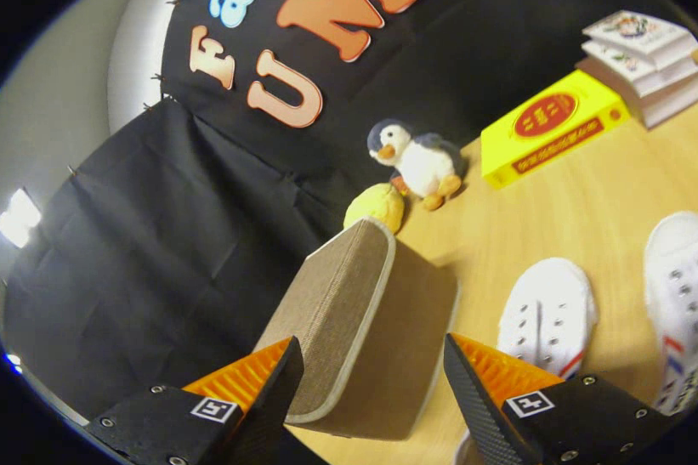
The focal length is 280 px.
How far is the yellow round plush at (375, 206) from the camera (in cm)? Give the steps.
Real span ~ 12.3 cm
Edge pixels: (351, 203), (405, 210)
Apparent span = sqrt((405 - 351)**2 + (210 - 203)**2) = 54 px
Depth = focal length * real span / apparent span = 280 * 12.3 / 54 = 63.8 cm
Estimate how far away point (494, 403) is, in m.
0.071
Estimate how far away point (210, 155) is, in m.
1.097
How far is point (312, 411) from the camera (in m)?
0.175
